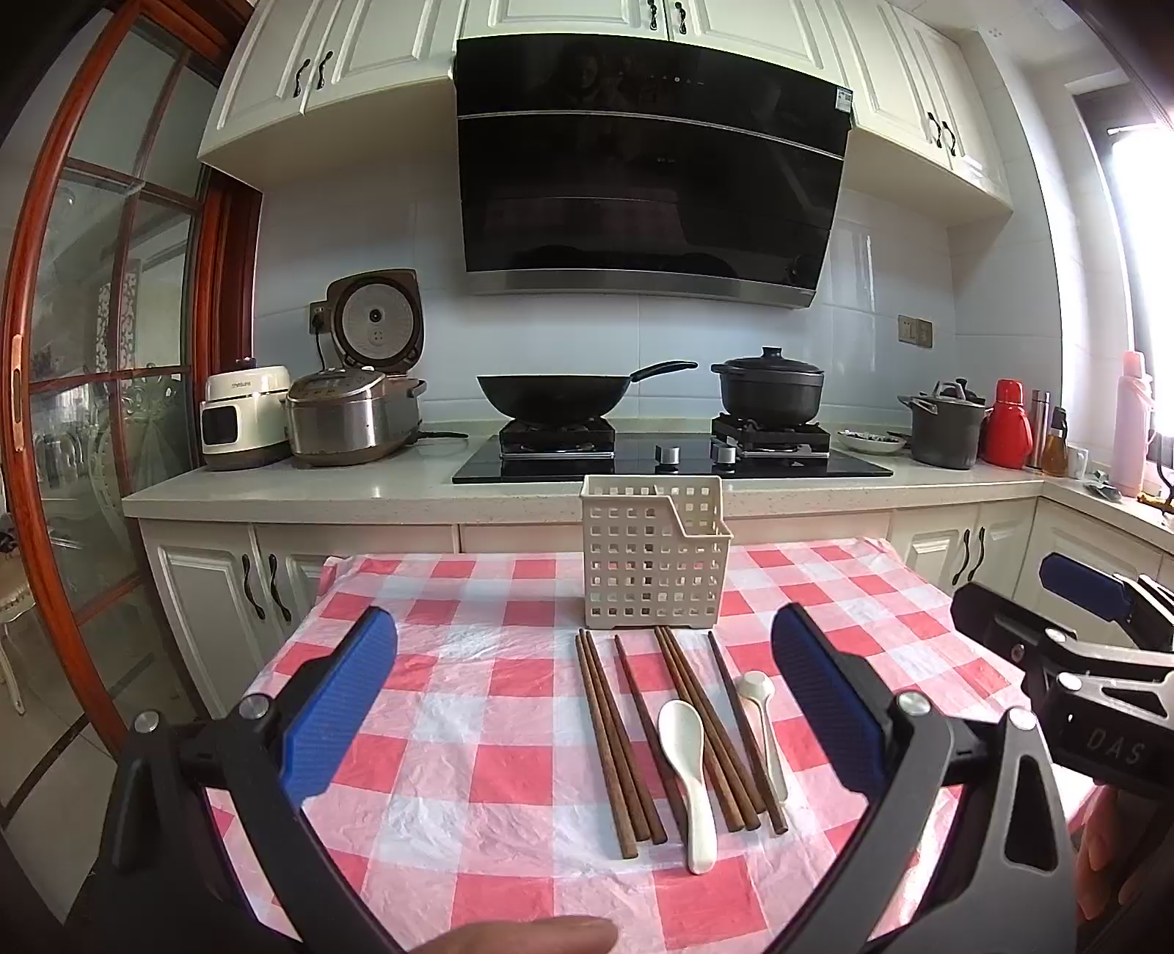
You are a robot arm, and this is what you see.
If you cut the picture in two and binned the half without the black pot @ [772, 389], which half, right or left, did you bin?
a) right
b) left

b)

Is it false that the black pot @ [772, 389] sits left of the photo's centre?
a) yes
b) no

a)

